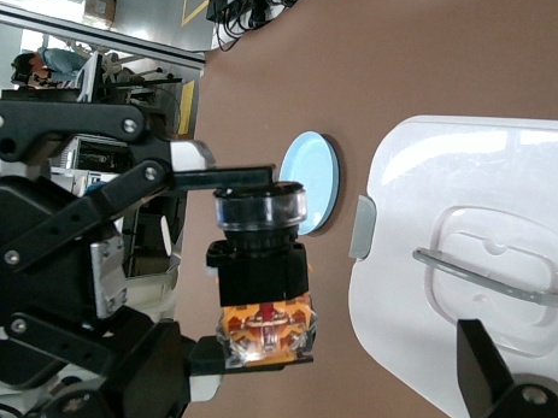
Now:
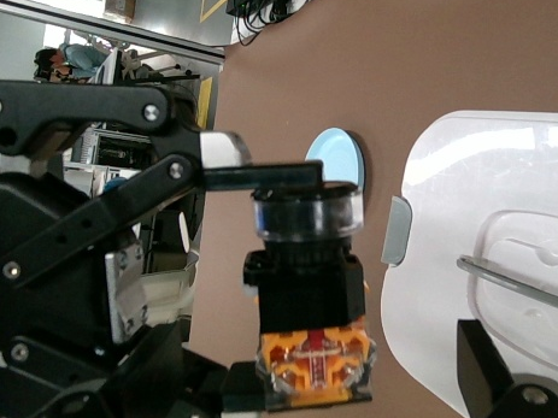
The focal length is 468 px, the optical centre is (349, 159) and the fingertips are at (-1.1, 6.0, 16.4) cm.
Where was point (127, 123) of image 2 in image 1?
[109, 134]
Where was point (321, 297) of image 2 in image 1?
[270, 277]
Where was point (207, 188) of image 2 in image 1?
[177, 189]
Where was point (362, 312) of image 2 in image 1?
[305, 289]
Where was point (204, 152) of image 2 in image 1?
[174, 158]
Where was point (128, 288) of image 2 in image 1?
[110, 273]
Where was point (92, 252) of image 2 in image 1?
[79, 242]
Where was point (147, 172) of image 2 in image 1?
[126, 176]
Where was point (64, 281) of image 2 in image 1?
[56, 266]
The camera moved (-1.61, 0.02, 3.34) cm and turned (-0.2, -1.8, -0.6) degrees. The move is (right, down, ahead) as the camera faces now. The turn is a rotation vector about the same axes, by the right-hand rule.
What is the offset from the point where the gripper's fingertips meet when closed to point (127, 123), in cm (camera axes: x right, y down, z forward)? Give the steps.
In image 1: (109, 134)
Lens distortion: small
With the camera's turn undone = (109, 134) rotated by (0.2, 1.8, 0.6) degrees = (128, 130)
Parallax in y = 130 − 123 = 7 px, too small to triangulate
Depth by eye ≈ 14.7 cm
Right of the camera = (x − centre x) × depth ÷ focal length = (127 − 349) × 14.7 ÷ 468 = -7.0 cm
Down from the camera = (y − centre y) × depth ÷ focal length = (123 − 159) × 14.7 ÷ 468 = -1.1 cm
From the fingertips = (right, down, depth) − fingertips = (-7.0, -1.1, 14.7) − (-1.1, 6.0, 16.4) = (-5.9, -7.1, -1.7) cm
Between the fingers? no
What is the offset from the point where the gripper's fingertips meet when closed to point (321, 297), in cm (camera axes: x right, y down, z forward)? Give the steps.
In image 1: (270, 277)
Lens distortion: small
With the camera's turn undone = (270, 277) rotated by (0.2, 1.8, 0.6) degrees = (284, 274)
Parallax in x = 284 − 321 = -37 px
Pixels from centre = 284 − 349 = -65 px
Depth = (focal length × move right − pixels from centre × move ahead) ÷ parallax = (468 × (-1.61) − (-65) × 3.34) ÷ (-37) = (-753.48 − (-217.1)) ÷ (-37) = -536.38 ÷ (-37) = 14.5 cm
Right of the camera = (x − centre x) × depth ÷ focal length = (321 − 349) × 14.5 ÷ 468 = -0.9 cm
Down from the camera = (y − centre y) × depth ÷ focal length = (297 − 159) × 14.5 ÷ 468 = 4.3 cm
From the fingertips = (right, down, depth) − fingertips = (-0.9, 4.3, 14.5) − (-1.1, 6.0, 16.4) = (0.2, -1.7, -1.9) cm
Between the fingers? no
